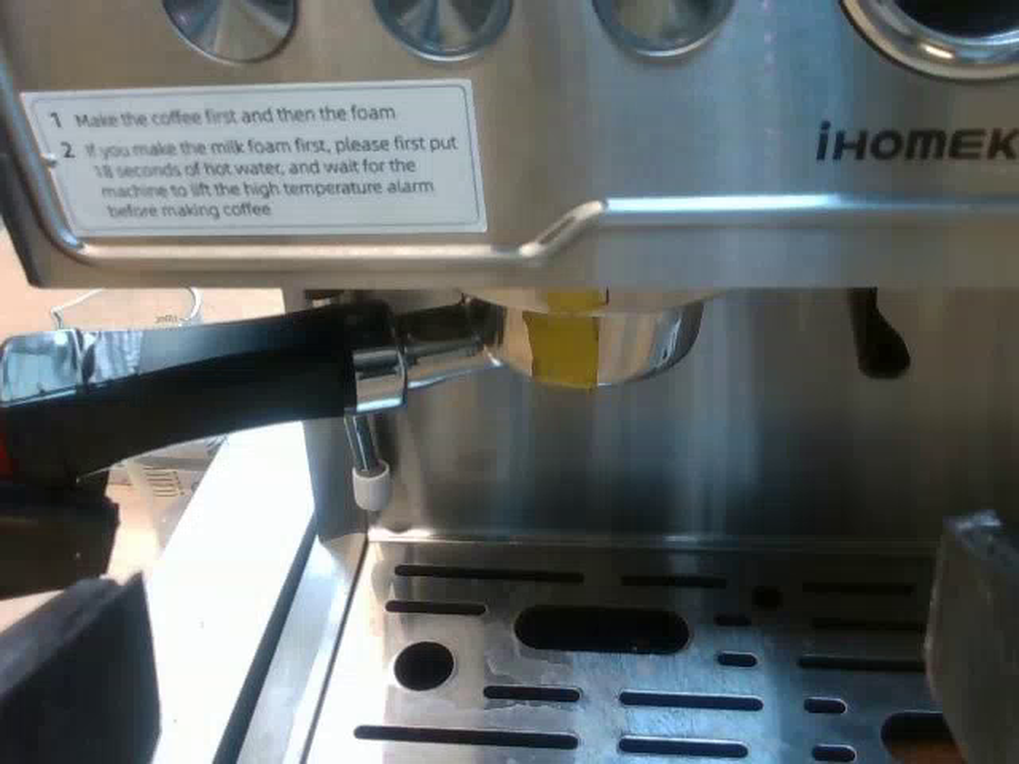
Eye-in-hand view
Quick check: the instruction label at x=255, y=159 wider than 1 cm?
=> yes
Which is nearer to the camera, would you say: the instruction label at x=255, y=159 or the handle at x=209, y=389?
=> The instruction label is the nearer one.
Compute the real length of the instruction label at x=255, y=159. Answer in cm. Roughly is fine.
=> It measures roughly 7 cm.
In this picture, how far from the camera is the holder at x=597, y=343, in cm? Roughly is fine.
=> Its depth is about 21 cm.
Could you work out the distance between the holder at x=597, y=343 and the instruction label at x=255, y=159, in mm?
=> approx 83 mm
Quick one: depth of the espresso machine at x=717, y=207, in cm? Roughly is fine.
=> Roughly 15 cm.
